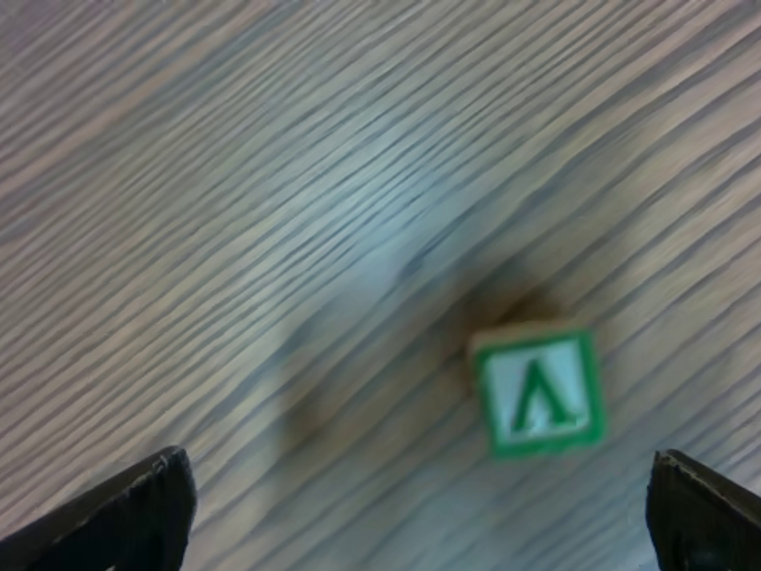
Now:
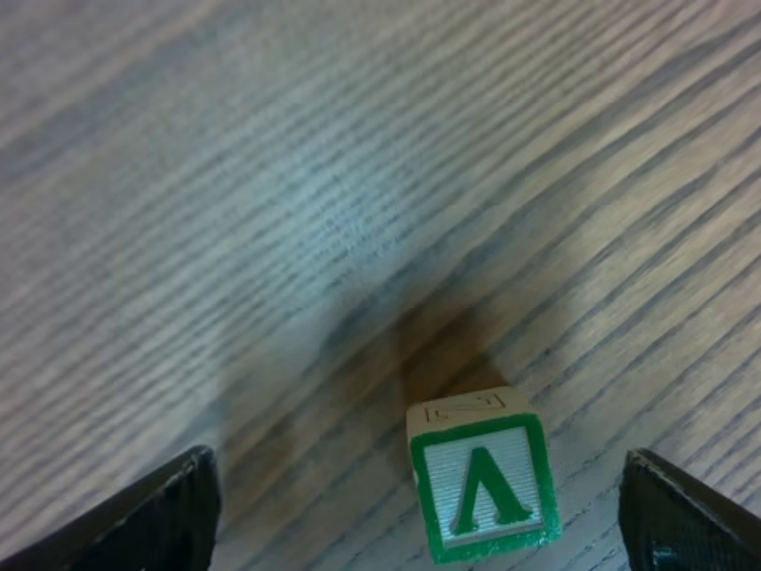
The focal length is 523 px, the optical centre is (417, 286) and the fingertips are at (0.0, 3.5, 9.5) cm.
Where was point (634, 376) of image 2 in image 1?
[679, 311]
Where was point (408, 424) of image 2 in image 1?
[470, 347]
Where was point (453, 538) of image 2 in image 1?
[512, 435]
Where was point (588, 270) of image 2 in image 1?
[641, 210]
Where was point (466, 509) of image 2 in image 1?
[523, 410]
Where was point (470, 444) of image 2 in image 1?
[529, 358]
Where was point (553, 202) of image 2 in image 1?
[610, 148]
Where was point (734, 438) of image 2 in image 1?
out of view
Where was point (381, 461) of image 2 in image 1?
[446, 379]
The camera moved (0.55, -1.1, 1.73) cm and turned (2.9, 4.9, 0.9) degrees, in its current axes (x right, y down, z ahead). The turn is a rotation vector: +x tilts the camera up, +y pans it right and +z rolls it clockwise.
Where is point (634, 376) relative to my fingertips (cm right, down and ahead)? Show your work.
Same point in image 1: (679, 311)
Lens distortion: small
With the camera's turn undone = (679, 311) rotated by (-2.9, -4.9, -0.9) degrees = (627, 333)
Shift in y = 333 - 376 = -43 px
Pixels from centre = 333 - 286 = 47 px
Depth = (focal length * move down - pixels from centre * move ahead) / shift = (523 * (-1.1) - 47 * 1.73) / (-43) = (-575.3 - 81.31) / (-43) = -656.61 / (-43) = 15.3 cm
Right of the camera = (x - centre x) * depth / focal length = (634 - 417) * 15.3 / 523 = 6.3 cm
Down from the camera = (y - centre y) * depth / focal length = (376 - 286) * 15.3 / 523 = 2.6 cm
From the fingertips = (right, down, depth) - fingertips = (6.3, 2.6, 15.3) - (0.0, 3.5, 9.5) = (6.3, -0.9, 5.8) cm
Between the fingers? no
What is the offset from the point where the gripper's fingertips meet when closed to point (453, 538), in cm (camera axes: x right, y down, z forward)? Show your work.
Same point in image 1: (512, 435)
Lens distortion: small
With the camera's turn undone = (512, 435) rotated by (-2.9, -4.9, -0.9) degrees = (470, 461)
Shift in y = 461 - 538 = -77 px
Pixels from centre = 461 - 286 = 175 px
Depth = (focal length * move down - pixels from centre * move ahead) / shift = (523 * (-1.1) - 175 * 1.73) / (-77) = (-575.3 - 302.75) / (-77) = -878.05 / (-77) = 11.4 cm
Right of the camera = (x - centre x) * depth / focal length = (453 - 417) * 11.4 / 523 = 0.8 cm
Down from the camera = (y - centre y) * depth / focal length = (538 - 286) * 11.4 / 523 = 5.5 cm
From the fingertips = (right, down, depth) - fingertips = (0.8, 5.5, 11.4) - (0.0, 3.5, 9.5) = (0.8, 2.0, 1.9) cm
Between the fingers? no
